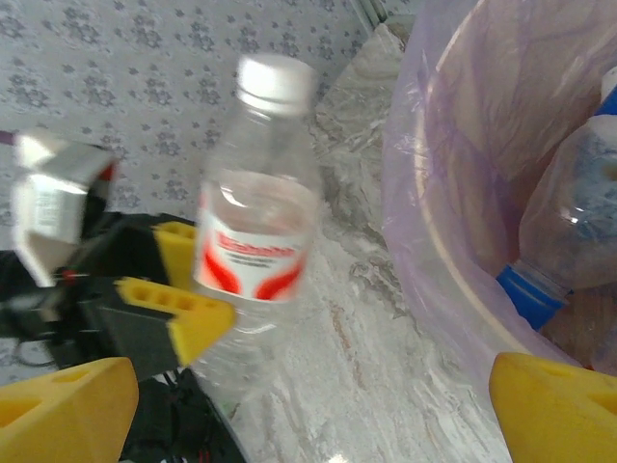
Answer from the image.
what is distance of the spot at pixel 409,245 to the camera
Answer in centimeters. 15.8 centimeters
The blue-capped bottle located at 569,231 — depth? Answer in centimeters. 16.5 centimeters
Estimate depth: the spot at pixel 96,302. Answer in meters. 0.192 meters
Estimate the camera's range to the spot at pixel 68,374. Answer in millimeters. 81 millimeters
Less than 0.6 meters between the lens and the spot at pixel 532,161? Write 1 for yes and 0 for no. 1
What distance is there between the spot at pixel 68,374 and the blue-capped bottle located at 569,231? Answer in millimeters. 189 millimeters
